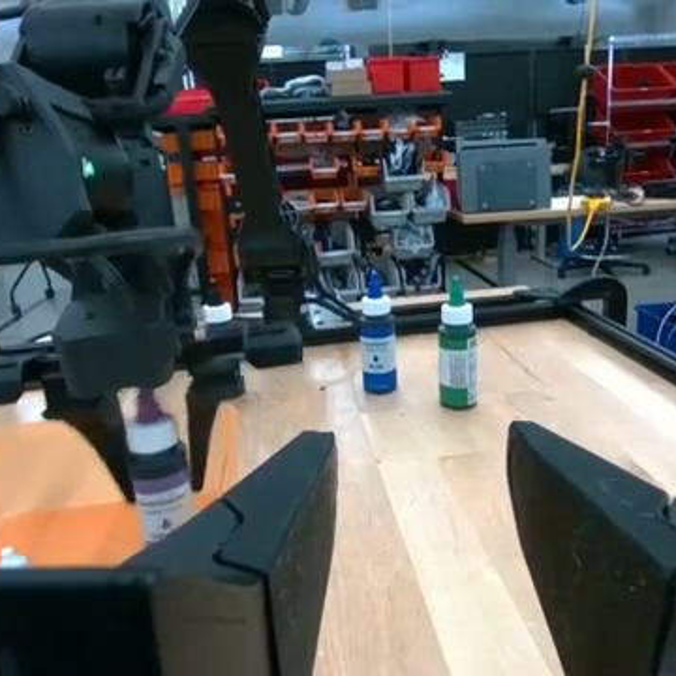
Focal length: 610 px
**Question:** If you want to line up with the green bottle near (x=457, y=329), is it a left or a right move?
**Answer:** That's right.

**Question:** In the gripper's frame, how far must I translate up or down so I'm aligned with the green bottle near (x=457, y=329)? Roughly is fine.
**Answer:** Go 12 cm down.

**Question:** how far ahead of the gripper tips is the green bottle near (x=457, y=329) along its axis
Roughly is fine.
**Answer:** Still 40 cm.

